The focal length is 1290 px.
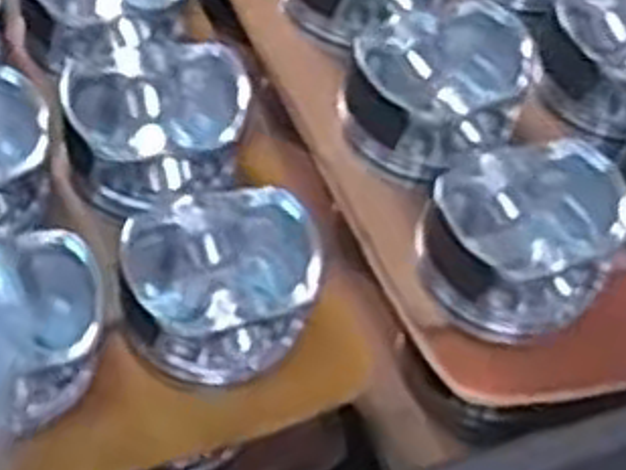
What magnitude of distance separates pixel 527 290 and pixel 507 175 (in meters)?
0.051

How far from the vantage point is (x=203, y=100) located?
61.2cm

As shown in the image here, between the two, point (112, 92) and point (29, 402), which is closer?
point (29, 402)

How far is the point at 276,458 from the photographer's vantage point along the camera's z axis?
0.598 meters

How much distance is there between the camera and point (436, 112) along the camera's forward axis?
0.583m

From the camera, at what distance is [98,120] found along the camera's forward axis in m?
0.591

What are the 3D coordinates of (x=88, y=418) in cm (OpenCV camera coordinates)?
(-9.3, 7.6, 52.7)

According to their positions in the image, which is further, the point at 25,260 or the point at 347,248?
the point at 347,248

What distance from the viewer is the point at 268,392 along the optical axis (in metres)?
0.561

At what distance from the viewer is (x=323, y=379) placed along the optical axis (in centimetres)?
56.8

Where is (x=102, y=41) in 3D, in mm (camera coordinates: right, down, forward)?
(-98, -90, 600)

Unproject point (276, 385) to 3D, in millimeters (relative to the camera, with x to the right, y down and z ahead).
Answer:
(-16, 66, 564)

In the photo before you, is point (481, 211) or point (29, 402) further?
point (481, 211)

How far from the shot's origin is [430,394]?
2.004 feet

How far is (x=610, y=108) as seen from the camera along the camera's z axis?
2.069 ft

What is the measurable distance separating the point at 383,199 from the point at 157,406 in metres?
0.142

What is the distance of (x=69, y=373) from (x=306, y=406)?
0.354 ft

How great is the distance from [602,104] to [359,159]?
116mm

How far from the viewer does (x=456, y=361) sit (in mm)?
568

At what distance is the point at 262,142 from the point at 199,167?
0.244 ft

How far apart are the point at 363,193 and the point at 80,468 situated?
181 millimetres
